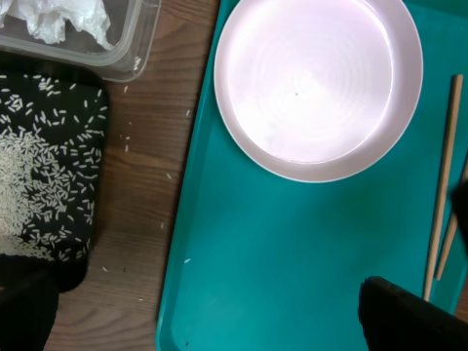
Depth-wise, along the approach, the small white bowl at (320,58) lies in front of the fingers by 24 centimeters.
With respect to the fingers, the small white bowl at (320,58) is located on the right.
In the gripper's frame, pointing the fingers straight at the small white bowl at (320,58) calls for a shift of 10 centimeters right and 4 centimeters up.
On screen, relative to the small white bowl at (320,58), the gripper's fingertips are lower.
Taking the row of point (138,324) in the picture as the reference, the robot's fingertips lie above it.
